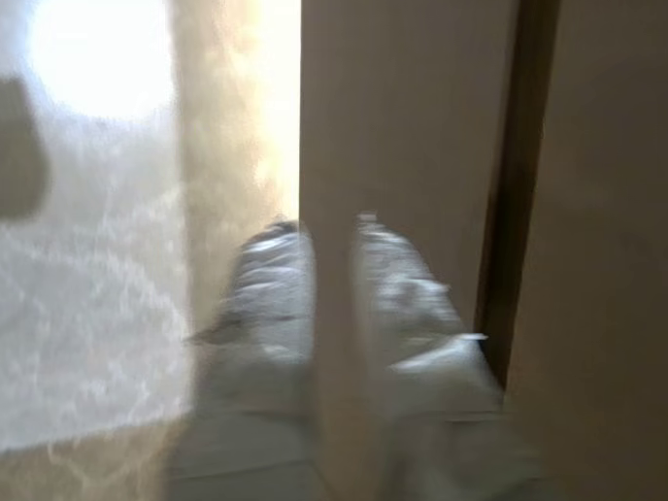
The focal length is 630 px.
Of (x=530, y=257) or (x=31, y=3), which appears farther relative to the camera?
(x=31, y=3)

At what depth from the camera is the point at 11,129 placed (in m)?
0.63

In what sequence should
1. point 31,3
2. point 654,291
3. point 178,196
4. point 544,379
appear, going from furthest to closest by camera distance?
1. point 178,196
2. point 31,3
3. point 544,379
4. point 654,291

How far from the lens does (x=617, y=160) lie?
0.836ft

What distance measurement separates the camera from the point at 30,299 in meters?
0.69

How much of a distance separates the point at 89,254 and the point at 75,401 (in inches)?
7.77

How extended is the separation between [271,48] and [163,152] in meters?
0.17

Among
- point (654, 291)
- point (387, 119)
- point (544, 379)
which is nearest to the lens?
point (654, 291)

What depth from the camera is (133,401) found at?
79.4 cm

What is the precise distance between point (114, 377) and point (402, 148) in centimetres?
54.9

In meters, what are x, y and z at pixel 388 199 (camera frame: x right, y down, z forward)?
(0.033, -0.032, 0.402)

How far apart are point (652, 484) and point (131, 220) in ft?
1.94

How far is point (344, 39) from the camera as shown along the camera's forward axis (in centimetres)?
43.0

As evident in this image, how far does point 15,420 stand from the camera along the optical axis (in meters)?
0.73

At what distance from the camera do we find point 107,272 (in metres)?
0.72

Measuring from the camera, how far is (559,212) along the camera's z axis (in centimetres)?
28.3

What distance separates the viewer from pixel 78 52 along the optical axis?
63.5cm

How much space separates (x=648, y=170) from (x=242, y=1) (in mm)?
556

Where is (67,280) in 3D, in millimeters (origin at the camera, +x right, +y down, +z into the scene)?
(-307, 33, 700)

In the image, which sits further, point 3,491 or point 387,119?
point 3,491

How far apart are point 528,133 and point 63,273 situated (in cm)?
56.9

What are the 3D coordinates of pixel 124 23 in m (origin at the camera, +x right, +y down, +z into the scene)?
(-0.218, -0.236, 0.647)

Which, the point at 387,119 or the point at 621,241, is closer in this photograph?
the point at 621,241
